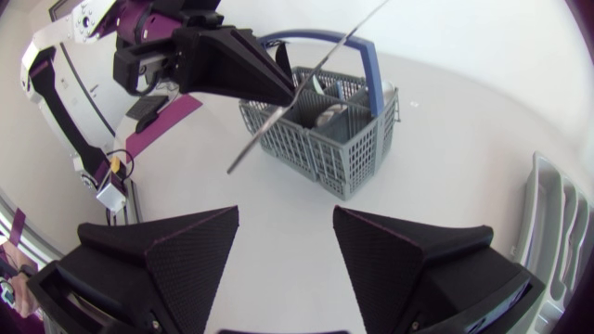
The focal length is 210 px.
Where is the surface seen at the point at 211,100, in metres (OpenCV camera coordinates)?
(-0.271, -0.195, 0.688)

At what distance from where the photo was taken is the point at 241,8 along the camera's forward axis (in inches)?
40.97

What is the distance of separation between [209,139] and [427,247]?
1.734 ft

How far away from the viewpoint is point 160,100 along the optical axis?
83.8 cm

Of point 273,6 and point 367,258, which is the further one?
point 273,6

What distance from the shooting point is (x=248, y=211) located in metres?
0.329

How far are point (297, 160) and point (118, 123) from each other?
111.16 inches

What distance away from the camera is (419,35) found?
498 mm

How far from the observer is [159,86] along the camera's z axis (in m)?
1.172

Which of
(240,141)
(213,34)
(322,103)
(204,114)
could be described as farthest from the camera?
(204,114)

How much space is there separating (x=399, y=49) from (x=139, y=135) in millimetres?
1020

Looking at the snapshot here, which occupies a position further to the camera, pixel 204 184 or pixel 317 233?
pixel 204 184

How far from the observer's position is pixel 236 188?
14.57 inches

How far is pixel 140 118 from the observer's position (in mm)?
797

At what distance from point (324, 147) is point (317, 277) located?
6.38 inches

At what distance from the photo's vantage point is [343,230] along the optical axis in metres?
0.096

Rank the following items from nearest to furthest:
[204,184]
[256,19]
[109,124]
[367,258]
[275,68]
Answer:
[367,258]
[275,68]
[204,184]
[256,19]
[109,124]

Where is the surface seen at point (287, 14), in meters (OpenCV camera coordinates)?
(-0.006, -0.684, 0.851)

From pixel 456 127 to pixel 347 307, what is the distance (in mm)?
390

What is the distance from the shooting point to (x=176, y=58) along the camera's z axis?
122 mm

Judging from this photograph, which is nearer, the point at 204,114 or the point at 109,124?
the point at 204,114

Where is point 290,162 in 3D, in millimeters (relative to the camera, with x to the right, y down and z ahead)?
(3, 11, 356)

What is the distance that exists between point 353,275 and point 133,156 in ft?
2.486
